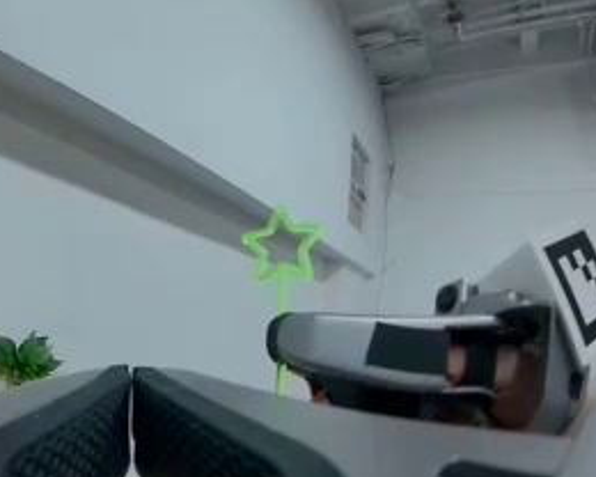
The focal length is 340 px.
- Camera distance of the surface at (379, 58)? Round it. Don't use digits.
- two hundred ninety-seven centimetres
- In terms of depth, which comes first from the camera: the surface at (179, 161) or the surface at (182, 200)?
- the surface at (179, 161)
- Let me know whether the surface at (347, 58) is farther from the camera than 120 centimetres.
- yes
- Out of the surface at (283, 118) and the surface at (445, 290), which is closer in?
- the surface at (445, 290)
